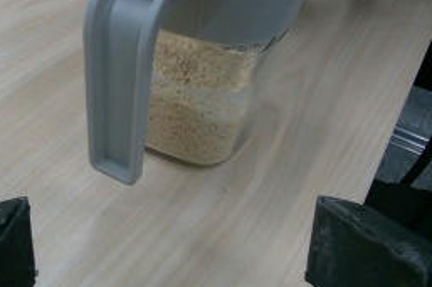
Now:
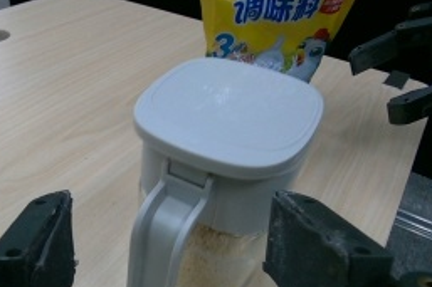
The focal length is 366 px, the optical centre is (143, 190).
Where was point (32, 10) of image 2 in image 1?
out of view
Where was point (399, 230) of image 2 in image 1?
[393, 148]
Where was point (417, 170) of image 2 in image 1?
[421, 84]
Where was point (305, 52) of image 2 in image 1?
out of view
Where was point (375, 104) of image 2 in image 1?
out of view
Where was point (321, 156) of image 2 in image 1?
[329, 21]
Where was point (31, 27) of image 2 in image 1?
out of view
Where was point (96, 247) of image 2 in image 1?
[61, 113]
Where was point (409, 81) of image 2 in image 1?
out of view
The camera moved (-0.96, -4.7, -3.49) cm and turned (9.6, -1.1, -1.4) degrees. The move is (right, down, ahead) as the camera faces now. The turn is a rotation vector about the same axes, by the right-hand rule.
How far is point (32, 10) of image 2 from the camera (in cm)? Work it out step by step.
Match in image 1: out of view, so can't triangulate
Estimated depth ~ 57.7 cm
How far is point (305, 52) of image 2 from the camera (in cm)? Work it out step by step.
Match in image 1: out of view, so can't triangulate
Estimated depth ~ 29.8 cm
